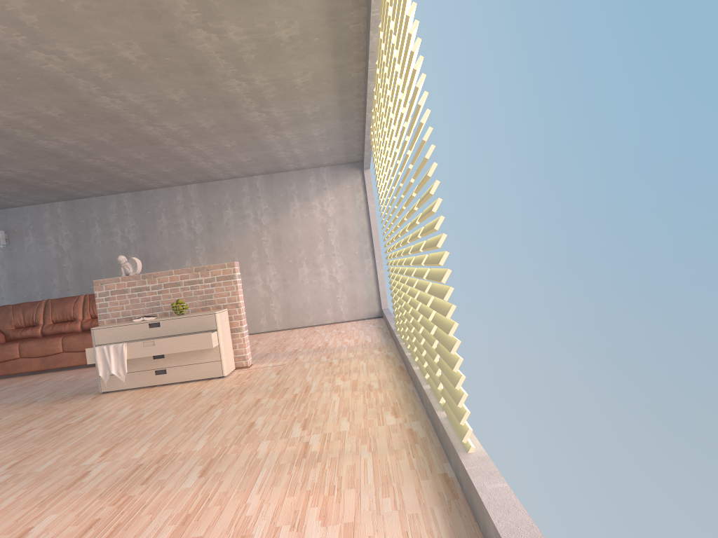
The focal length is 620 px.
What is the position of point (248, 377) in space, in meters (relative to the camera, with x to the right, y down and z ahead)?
(-0.98, 0.97, 5.51)

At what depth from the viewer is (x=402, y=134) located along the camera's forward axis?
303cm

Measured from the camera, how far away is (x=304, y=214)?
977cm

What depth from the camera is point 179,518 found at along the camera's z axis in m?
2.35

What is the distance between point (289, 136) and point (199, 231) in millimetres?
3133

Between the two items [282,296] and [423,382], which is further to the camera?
[282,296]

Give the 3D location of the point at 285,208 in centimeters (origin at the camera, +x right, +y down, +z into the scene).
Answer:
(-115, -95, 977)

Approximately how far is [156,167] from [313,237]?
2676 mm

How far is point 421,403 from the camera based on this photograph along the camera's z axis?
12.1ft

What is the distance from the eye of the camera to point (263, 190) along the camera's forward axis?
9.77 metres

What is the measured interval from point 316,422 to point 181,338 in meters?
2.32

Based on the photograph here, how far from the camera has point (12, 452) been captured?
3.82 metres

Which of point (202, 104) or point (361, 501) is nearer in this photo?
point (361, 501)

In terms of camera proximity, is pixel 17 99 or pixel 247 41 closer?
pixel 247 41

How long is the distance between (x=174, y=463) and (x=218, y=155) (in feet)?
17.6

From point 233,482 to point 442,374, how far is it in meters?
1.02

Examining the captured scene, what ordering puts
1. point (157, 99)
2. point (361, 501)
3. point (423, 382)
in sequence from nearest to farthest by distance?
point (361, 501) → point (423, 382) → point (157, 99)

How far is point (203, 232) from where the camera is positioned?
32.1 ft

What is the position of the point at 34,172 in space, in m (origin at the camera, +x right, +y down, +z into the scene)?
(-3.89, -1.15, 7.44)

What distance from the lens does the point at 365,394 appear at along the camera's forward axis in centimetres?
416

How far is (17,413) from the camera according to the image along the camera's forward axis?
5.22 m

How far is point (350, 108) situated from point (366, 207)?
3.47m

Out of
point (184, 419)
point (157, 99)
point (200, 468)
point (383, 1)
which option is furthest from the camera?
point (157, 99)
